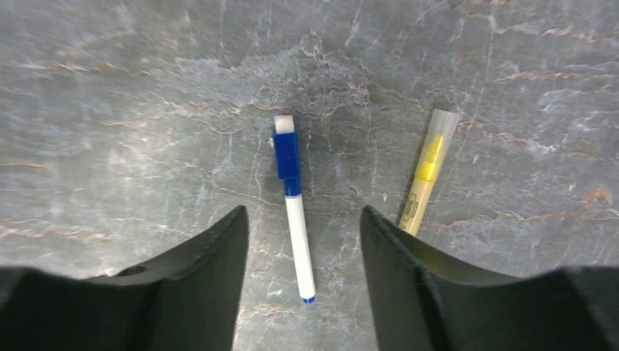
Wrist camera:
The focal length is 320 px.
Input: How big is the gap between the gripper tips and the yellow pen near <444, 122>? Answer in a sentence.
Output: The fingertips are 88 millimeters from the yellow pen near <444, 122>.
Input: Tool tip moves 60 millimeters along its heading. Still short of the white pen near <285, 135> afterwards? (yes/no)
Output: no
